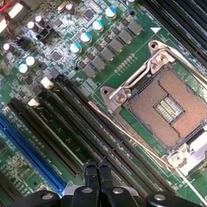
<question>the bare CPU socket at x=170, y=107, width
(1) 5.8 centimetres (2) 3.5 centimetres</question>
<answer>1</answer>
<question>I want to know how far the bare CPU socket at x=170, y=107 is from the camera.
(1) 76.3 centimetres (2) 20.3 centimetres (3) 39.4 centimetres (4) 10.5 centimetres</question>
<answer>2</answer>
